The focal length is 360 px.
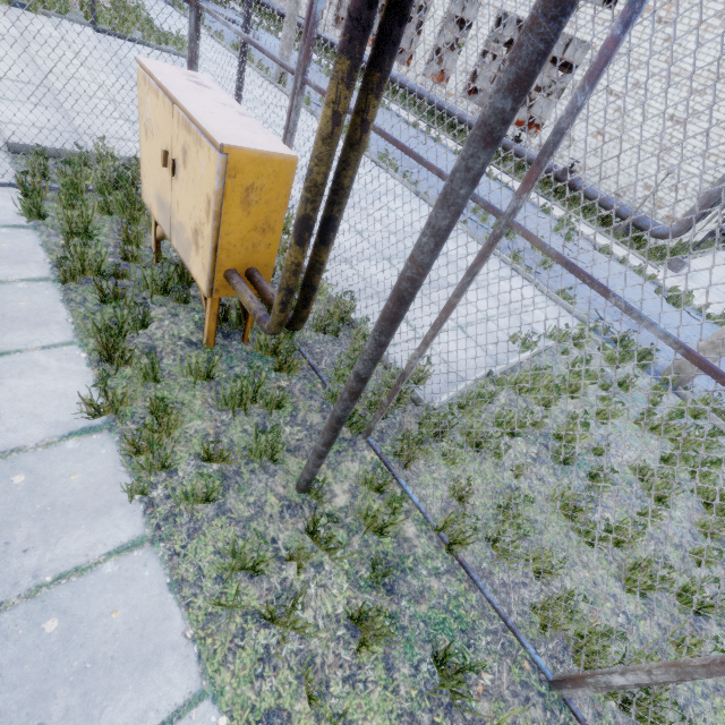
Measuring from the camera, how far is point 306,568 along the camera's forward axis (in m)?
2.51

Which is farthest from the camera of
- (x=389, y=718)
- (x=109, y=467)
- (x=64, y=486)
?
(x=109, y=467)

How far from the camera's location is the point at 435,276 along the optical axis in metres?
7.26

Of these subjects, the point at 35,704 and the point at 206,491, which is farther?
the point at 206,491

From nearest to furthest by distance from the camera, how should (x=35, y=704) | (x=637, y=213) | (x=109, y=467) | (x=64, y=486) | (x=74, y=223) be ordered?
(x=35, y=704) < (x=64, y=486) < (x=109, y=467) < (x=74, y=223) < (x=637, y=213)

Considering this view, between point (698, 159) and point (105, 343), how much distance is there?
27.9 metres

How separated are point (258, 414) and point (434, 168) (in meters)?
2.59

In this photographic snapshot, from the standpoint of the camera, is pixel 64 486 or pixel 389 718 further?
pixel 64 486

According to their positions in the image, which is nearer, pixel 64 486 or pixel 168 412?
pixel 64 486

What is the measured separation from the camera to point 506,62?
1.21 meters

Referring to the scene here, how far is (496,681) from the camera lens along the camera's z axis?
266 cm

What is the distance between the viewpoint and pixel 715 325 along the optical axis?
12.9 metres

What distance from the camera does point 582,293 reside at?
32.7 ft

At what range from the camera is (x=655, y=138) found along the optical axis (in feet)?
66.7

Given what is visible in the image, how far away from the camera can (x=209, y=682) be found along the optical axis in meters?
2.12

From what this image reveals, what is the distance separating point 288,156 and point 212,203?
0.68 meters

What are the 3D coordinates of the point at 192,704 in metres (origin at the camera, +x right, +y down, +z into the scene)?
(-0.96, 1.92, 2.04)

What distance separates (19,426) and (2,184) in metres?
3.74

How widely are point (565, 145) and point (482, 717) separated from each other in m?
29.4

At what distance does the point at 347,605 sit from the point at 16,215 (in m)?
5.48

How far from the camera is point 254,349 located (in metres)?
4.05

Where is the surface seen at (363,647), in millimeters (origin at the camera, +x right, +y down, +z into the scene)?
(4, 1971, 2508)

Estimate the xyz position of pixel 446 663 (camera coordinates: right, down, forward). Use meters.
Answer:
(0.61, 2.18, 2.62)
